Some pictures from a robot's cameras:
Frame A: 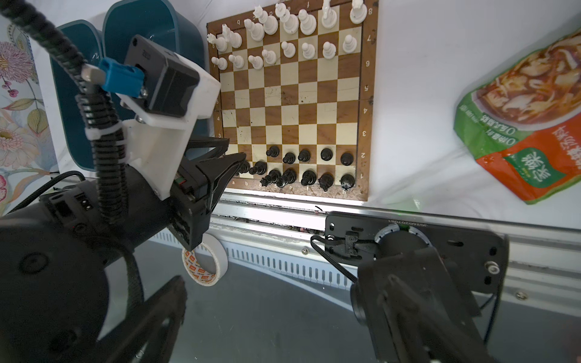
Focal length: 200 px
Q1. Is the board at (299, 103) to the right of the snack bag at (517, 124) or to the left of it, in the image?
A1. left

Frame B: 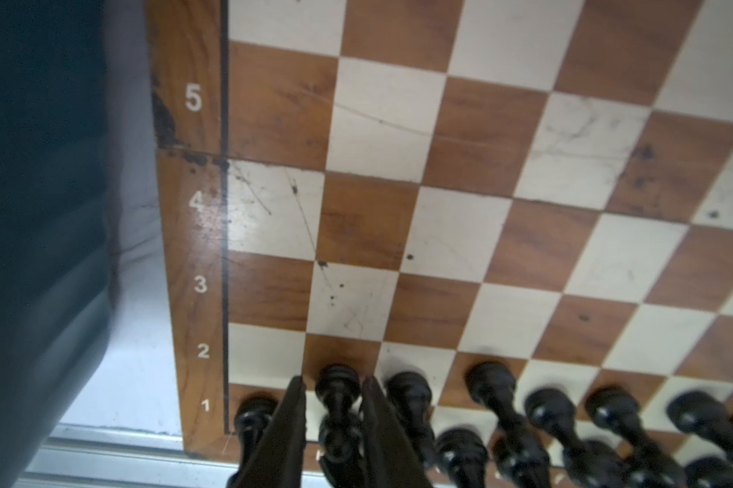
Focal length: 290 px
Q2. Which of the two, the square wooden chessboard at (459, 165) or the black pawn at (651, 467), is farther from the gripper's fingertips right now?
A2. the black pawn

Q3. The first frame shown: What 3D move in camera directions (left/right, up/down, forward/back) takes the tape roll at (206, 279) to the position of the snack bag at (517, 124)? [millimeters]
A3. 381 millimeters right / 243 millimeters up / 207 millimeters back

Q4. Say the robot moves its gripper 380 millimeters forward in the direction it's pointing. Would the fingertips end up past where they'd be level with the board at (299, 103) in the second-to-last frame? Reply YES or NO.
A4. YES

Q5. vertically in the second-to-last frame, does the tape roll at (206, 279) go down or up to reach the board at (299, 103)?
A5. up

